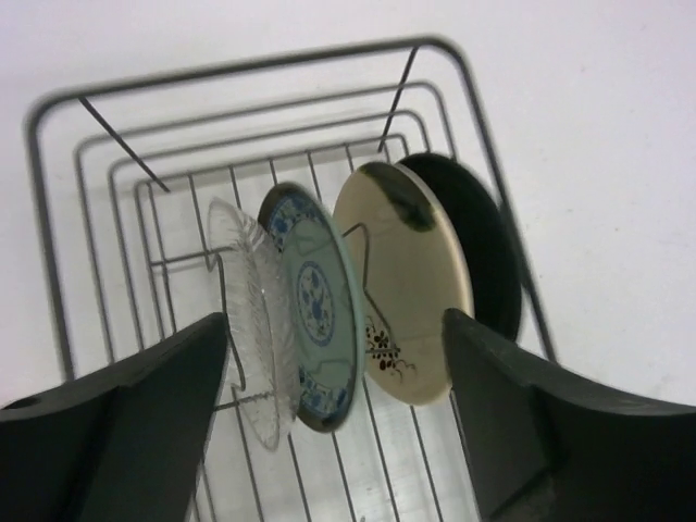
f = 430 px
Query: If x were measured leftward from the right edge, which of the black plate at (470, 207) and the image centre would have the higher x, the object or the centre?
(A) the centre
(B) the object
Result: A
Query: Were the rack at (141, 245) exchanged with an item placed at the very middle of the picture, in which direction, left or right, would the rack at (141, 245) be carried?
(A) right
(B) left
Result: A
